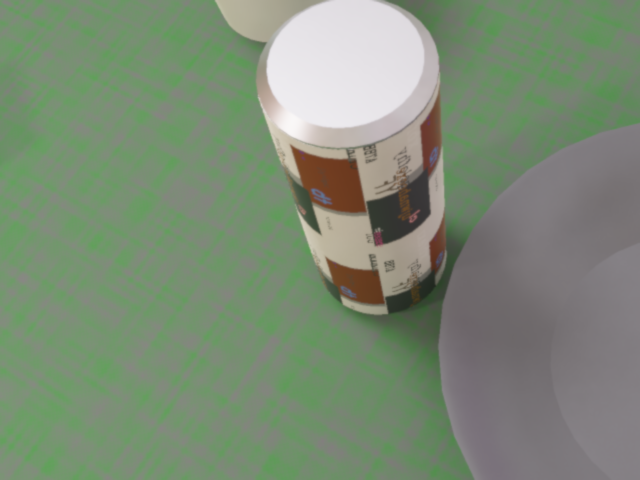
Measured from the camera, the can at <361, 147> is 0.25 m away.
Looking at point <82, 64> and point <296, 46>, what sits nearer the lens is point <296, 46>.
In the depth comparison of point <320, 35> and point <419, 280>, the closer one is point <320, 35>.
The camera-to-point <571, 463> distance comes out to 0.33 m.
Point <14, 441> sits 0.37 m from the camera.
